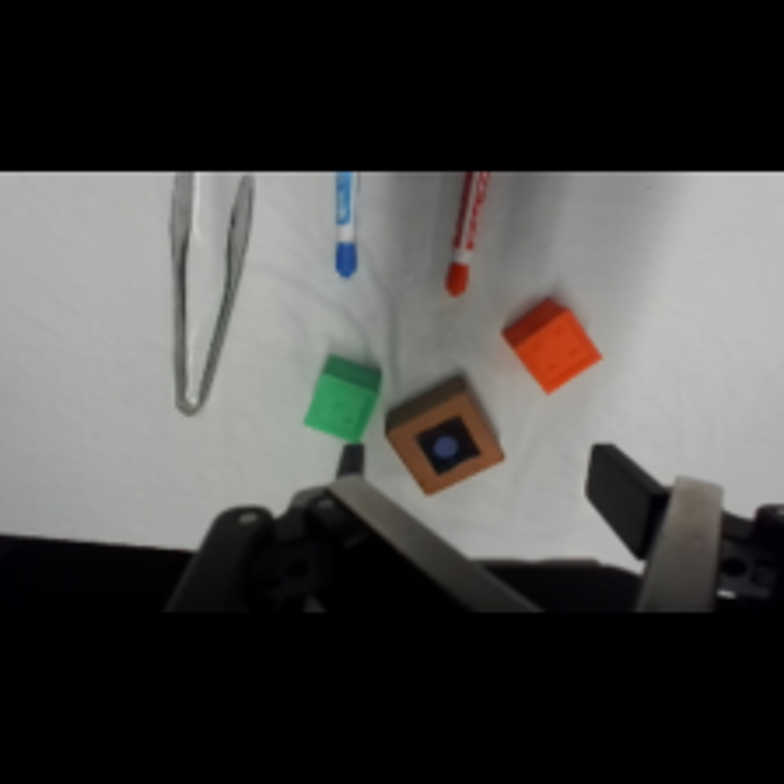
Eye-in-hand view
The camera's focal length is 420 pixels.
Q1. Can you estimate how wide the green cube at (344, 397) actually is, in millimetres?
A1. Best guess: 57 millimetres.

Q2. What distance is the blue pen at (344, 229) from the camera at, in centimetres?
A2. The blue pen at (344, 229) sits about 37 centimetres away.

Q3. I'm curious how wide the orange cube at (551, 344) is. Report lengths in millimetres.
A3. It measures about 56 millimetres.

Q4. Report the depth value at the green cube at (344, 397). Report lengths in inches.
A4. The depth is 16 inches.

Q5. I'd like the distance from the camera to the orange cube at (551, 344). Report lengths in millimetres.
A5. It's roughly 370 millimetres from the lens.

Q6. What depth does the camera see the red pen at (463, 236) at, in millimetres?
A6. Somewhere near 364 millimetres.

